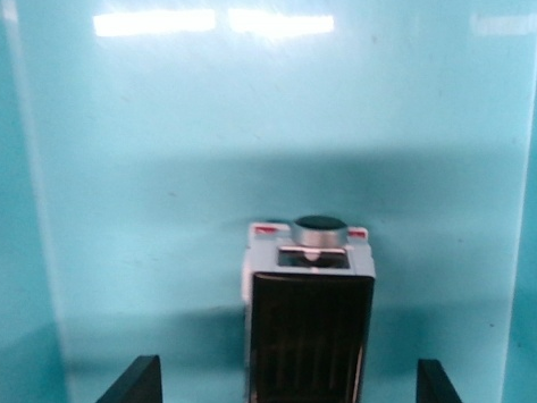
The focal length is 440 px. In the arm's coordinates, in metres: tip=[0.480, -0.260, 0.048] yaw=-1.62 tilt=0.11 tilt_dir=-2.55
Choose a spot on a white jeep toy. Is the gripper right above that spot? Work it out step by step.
White jeep toy: pixel (305, 345)
Spot straight below the gripper: (292, 370)
Error right in the picture ≈ 0.005 m
Error up in the picture ≈ 0.012 m
Picture right, in the arm's axes = (cos(yaw), sin(yaw)) = (cos(-1.62), sin(-1.62)) = (-0.049, -0.999)
Picture up, in the arm's axes = (-sin(yaw), cos(yaw)) = (0.999, -0.049)
Move = error right · picture right + error up · picture up = 0.005 · (-0.049, -0.999) + 0.012 · (0.999, -0.049) = (0.012, -0.006) m
New position = tip + move = (0.480, -0.260) + (0.012, -0.006) = (0.492, -0.266) m
Length of the move = √(0.012² + (-0.006)²) = 0.013 m
Lined up (within 0.02 m)? 0.013 < 0.02, so yes
